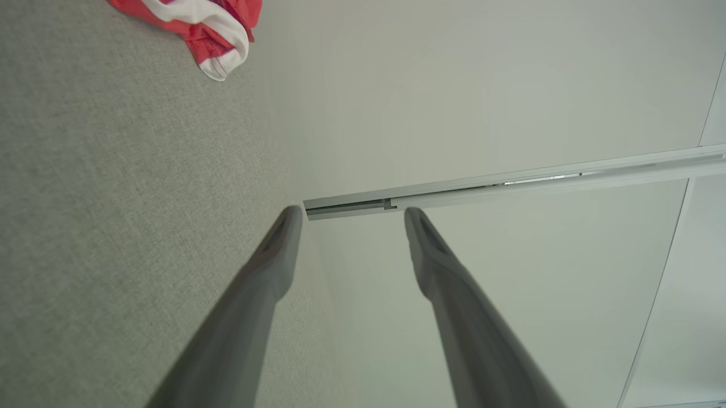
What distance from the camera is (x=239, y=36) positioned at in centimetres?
22.7

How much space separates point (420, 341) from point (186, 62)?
40.69 inches

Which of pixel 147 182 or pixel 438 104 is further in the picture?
pixel 438 104

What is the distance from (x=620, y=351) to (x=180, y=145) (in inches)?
48.70

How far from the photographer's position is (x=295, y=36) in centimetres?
59.6

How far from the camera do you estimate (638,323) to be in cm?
77.1

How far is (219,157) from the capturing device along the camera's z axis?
0.762 ft

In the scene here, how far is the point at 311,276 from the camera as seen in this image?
41.0 cm

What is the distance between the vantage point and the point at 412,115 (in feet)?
2.139

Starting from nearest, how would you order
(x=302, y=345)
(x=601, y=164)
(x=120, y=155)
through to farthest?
(x=120, y=155) < (x=302, y=345) < (x=601, y=164)

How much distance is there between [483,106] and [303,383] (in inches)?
24.84

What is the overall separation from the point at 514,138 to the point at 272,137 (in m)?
0.569

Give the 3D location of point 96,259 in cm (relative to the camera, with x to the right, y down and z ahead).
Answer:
(-13.1, 3.2, 13.1)

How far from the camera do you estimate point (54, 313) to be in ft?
0.368

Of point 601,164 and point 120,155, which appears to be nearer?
point 120,155

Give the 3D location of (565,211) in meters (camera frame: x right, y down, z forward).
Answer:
(0.514, 0.039, 0.687)

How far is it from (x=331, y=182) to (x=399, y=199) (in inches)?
7.36

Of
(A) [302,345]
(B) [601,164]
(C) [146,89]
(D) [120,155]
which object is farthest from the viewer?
(B) [601,164]

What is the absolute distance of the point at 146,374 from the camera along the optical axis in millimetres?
146

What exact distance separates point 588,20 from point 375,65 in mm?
443

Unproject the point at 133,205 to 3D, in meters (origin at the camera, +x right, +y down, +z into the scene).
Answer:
(-0.129, 0.005, 0.153)

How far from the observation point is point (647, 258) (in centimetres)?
69.5
